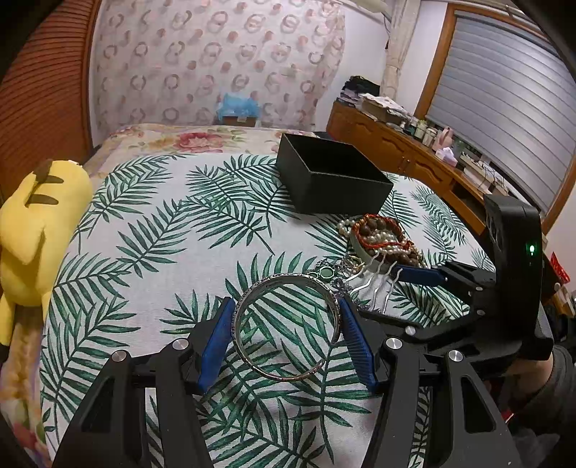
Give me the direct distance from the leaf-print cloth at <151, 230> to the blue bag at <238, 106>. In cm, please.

~195.8 centimeters

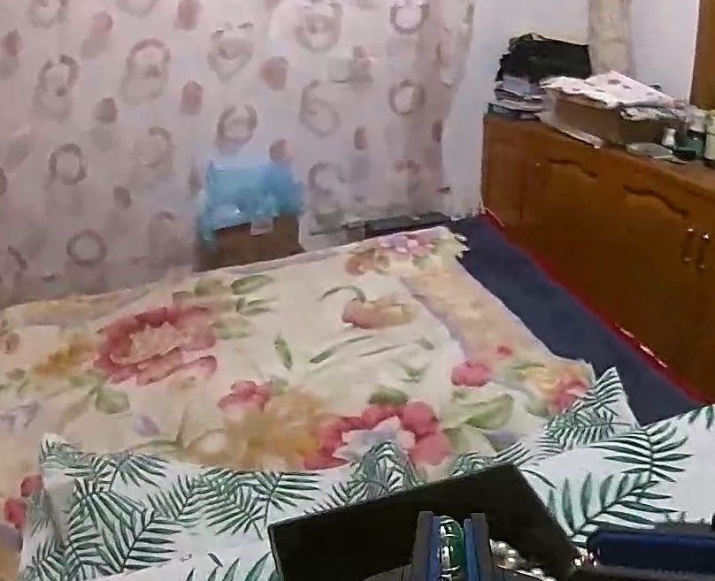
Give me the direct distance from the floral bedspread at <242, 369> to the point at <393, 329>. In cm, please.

~29.9 centimeters

